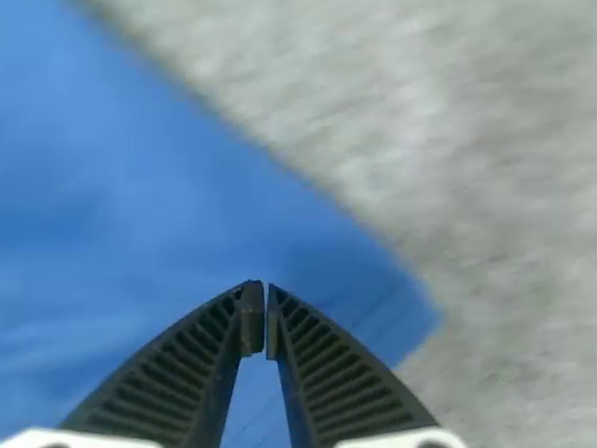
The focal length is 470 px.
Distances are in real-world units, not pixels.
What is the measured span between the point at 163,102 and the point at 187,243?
43 millimetres

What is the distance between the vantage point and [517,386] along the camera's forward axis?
7.07 inches

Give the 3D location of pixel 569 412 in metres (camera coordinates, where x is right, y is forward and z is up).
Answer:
(0.106, 0.186, -0.074)

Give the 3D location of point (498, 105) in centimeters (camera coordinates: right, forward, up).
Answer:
(6.3, 14.9, 3.7)

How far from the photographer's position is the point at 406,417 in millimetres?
86

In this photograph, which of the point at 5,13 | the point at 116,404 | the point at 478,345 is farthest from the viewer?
the point at 478,345

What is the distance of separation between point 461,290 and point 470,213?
0.091 feet

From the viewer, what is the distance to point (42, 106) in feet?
0.43

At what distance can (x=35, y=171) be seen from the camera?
13.6cm

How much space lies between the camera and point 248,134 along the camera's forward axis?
0.14m

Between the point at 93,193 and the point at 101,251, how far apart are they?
0.73 inches

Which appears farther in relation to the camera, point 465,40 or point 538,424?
point 538,424

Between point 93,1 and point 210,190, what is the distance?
0.06 metres

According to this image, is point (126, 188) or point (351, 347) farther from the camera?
point (126, 188)

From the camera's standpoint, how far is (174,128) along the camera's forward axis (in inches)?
5.45

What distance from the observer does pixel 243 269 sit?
6.03 inches

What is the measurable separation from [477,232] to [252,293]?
82 mm

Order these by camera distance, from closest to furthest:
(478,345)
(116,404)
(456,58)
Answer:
(116,404) → (456,58) → (478,345)

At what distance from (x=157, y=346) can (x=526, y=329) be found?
13.5 centimetres

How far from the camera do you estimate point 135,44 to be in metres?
0.13

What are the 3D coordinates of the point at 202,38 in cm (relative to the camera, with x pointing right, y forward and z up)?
(-2.7, 13.2, 5.2)

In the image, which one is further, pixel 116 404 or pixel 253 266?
pixel 253 266

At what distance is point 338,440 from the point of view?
0.08m
